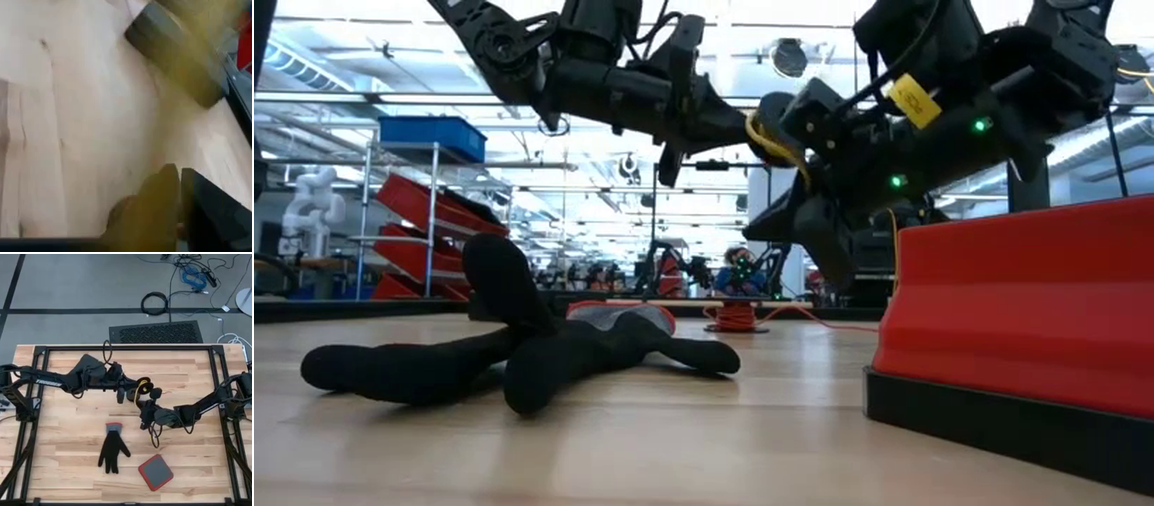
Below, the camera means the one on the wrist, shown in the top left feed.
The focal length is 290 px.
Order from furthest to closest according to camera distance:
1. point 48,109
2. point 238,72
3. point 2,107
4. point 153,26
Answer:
point 238,72
point 153,26
point 48,109
point 2,107

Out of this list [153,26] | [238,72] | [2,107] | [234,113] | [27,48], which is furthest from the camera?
[238,72]

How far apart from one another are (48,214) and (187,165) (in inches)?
6.16

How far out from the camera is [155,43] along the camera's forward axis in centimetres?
35.4

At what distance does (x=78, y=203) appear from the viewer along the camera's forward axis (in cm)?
18.1

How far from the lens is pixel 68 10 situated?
312 millimetres

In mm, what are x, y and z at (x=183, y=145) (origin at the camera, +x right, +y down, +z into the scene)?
(62, 21, 298)

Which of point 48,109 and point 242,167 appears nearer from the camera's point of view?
point 48,109

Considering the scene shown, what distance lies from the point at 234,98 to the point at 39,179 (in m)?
0.370

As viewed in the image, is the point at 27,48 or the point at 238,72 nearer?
the point at 27,48

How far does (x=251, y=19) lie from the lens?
9.504 ft

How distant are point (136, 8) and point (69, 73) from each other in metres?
0.249

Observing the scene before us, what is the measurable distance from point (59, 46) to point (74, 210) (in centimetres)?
15.6

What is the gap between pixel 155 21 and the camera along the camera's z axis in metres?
0.350

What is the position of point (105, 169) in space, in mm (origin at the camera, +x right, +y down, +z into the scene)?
(-15, 32, 212)

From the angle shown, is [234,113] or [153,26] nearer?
[153,26]

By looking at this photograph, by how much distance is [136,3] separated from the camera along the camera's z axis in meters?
0.460

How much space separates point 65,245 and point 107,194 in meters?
0.167

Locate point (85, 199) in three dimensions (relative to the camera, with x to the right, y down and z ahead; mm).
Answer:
(-26, 47, 186)

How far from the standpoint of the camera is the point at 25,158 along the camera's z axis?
178 millimetres

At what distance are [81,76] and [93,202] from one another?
0.119 metres

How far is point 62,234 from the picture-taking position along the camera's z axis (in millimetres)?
163

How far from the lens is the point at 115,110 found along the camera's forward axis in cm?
26.1
